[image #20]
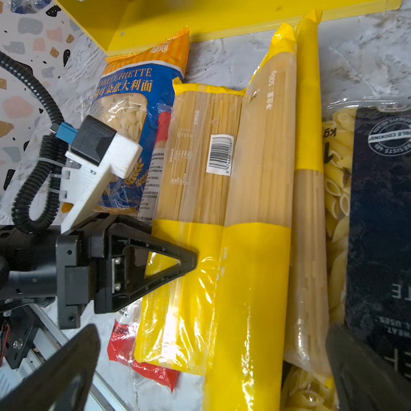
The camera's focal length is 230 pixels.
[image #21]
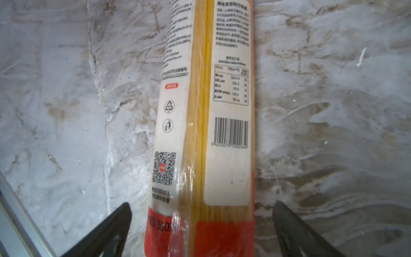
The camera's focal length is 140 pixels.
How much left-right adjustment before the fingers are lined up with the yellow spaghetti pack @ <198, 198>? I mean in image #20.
Left 10 mm.
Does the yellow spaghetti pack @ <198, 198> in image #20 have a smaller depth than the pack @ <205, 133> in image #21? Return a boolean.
False
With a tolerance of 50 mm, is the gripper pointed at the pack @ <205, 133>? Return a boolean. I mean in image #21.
True
